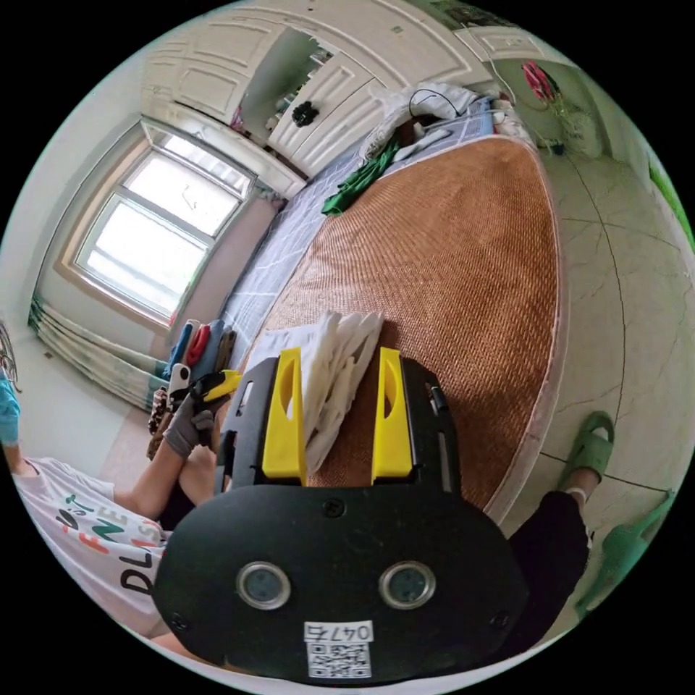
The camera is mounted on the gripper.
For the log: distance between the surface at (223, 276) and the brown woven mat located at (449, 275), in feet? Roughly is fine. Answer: roughly 9 ft
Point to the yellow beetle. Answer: No yellow beetle in view, so I can't say.
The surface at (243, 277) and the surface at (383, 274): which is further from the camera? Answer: The surface at (243, 277), by depth.
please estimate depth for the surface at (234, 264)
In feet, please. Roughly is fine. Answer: About 7 ft from the camera.
